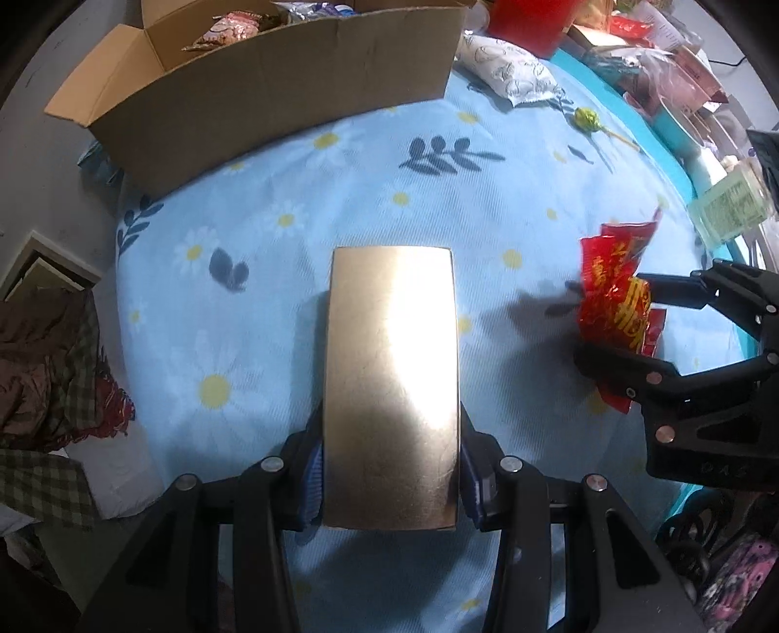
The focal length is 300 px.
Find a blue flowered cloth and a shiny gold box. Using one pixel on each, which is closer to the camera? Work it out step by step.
Blue flowered cloth: pixel (291, 205), depth ≈ 14.5 cm
Shiny gold box: pixel (392, 384), depth ≈ 9.6 cm
Comparison: 9.6 < 14.5
Closer to the camera: shiny gold box
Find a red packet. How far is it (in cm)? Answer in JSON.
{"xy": [616, 297], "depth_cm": 10.4}
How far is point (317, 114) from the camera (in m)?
0.152
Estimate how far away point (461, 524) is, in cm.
10.9
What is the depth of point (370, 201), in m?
0.148
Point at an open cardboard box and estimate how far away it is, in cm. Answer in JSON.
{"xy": [273, 87], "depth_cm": 11.5}
